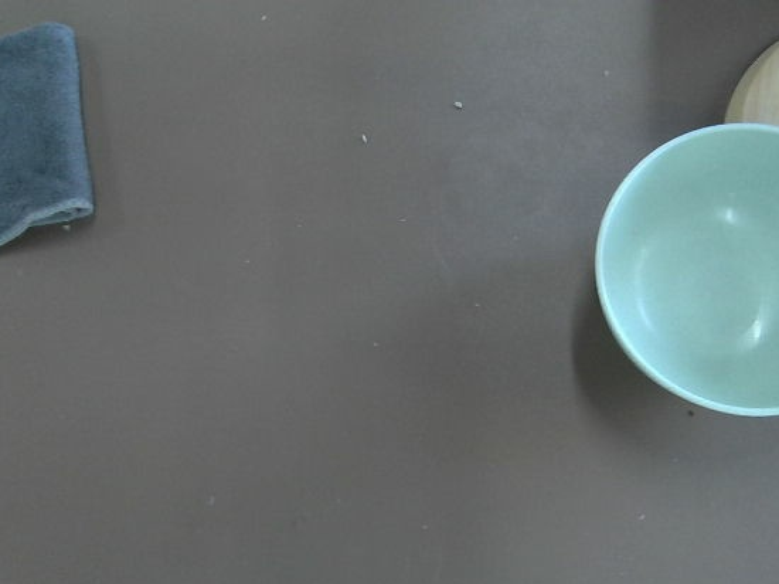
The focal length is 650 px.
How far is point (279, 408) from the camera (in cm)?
35.4
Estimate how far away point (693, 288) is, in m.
0.339
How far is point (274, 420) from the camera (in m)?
0.353
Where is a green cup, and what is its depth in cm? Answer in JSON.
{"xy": [745, 244], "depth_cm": 33.7}
